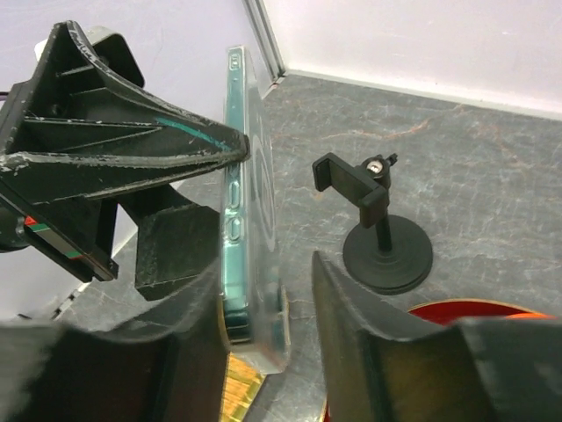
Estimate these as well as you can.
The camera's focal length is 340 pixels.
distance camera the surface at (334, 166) It's about 31 centimetres away.
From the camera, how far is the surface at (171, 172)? About 12 centimetres.
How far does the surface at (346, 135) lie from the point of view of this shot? It's about 60 centimetres away.
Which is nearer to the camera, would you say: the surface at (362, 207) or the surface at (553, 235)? It's the surface at (362, 207).
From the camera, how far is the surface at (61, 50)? 15 centimetres, roughly.
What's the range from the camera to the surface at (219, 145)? Looks like 13 centimetres.
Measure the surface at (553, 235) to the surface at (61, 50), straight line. Around 50 centimetres, point to point.
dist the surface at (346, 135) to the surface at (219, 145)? It comes to 51 centimetres.
